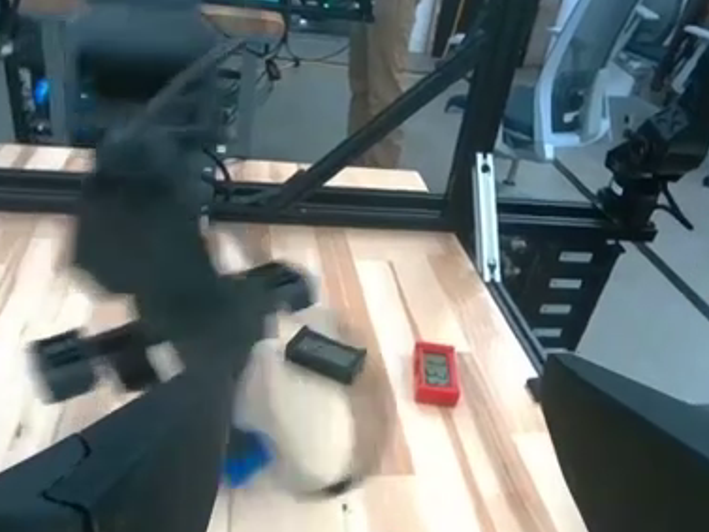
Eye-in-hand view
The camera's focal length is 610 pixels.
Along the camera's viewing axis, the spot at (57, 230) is 66.9 cm out.
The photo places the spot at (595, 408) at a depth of 9.0 cm.
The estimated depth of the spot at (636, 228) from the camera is 84.9 cm.
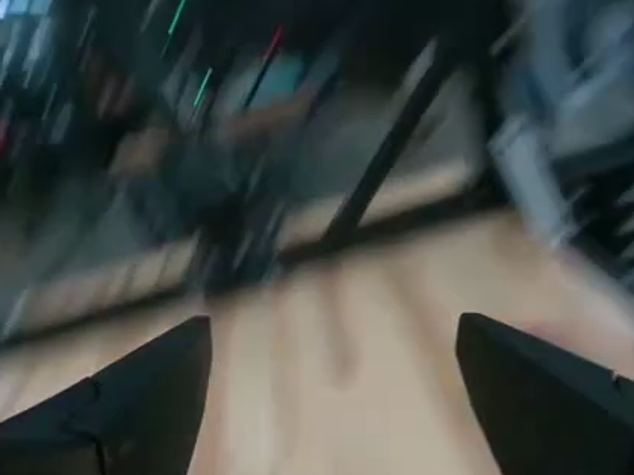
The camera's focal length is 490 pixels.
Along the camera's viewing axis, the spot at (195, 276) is 67.5 cm out.
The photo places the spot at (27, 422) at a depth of 5.8 cm.
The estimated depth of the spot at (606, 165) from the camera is 64.5 cm.
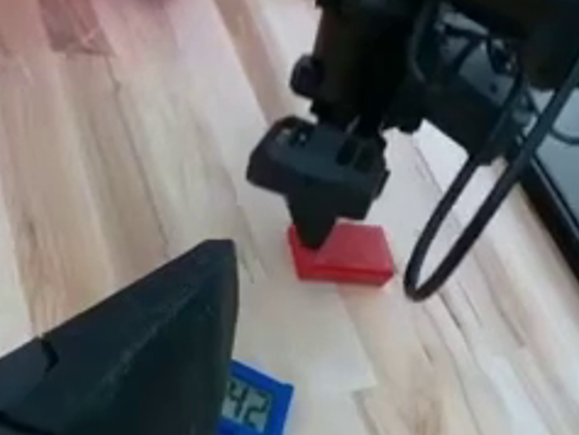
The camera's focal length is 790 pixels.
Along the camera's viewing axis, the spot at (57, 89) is 45.3 cm out.
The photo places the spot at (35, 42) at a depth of 46.6 cm.
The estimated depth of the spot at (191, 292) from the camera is 8.9 cm.
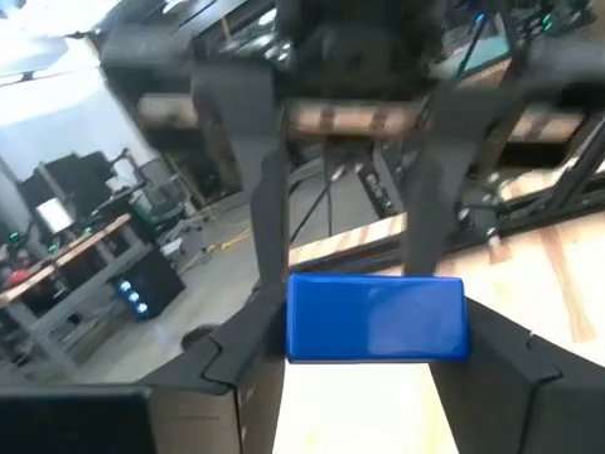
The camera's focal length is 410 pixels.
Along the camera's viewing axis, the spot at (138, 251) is 393.7 cm out.
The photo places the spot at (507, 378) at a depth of 6.4 cm.
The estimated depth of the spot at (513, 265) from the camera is 50.4 cm.
